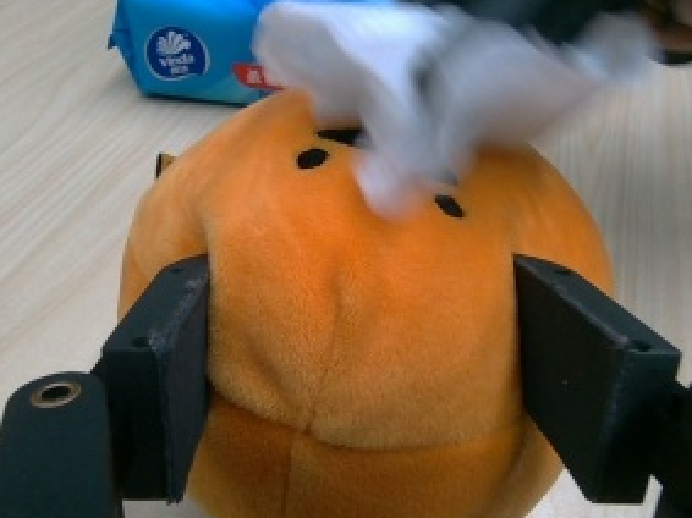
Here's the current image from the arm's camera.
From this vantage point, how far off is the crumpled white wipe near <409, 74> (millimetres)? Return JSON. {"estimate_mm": 91}
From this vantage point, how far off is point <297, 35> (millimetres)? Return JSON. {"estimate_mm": 92}
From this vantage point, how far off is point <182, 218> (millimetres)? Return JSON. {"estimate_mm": 94}
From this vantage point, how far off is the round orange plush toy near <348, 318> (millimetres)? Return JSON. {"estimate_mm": 77}
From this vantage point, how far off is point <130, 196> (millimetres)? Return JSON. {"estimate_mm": 244}
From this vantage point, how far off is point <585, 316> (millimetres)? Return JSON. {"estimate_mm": 75}
